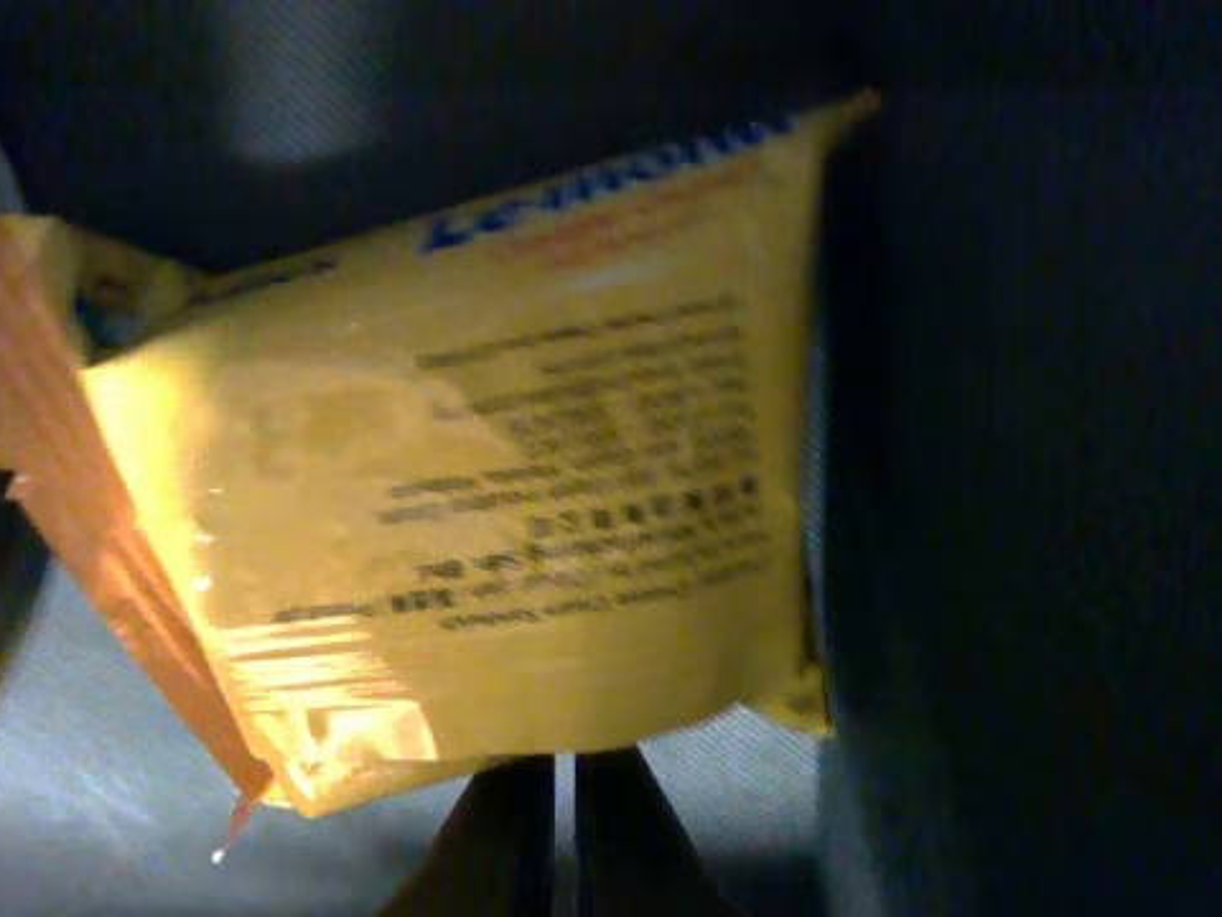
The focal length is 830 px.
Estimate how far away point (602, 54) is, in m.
0.077
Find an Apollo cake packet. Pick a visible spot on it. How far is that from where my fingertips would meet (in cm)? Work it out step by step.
Where the fingertips would meet: pixel (552, 752), depth ≈ 9.5 cm
Apollo cake packet: pixel (411, 495), depth ≈ 6.1 cm
Ahead = object depth - fingertip depth = 6.1 - 9.5 = -3.4 cm
Right of the fingertips ≈ -1.0 cm
Down from the fingertips ≈ -3.1 cm
Distance = √(ahead² + right² + down²) = √((-3.4)² + (-1.0)² + (-3.1)²) = 4.7 cm
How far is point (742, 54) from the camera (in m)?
0.077
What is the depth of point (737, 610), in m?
0.064
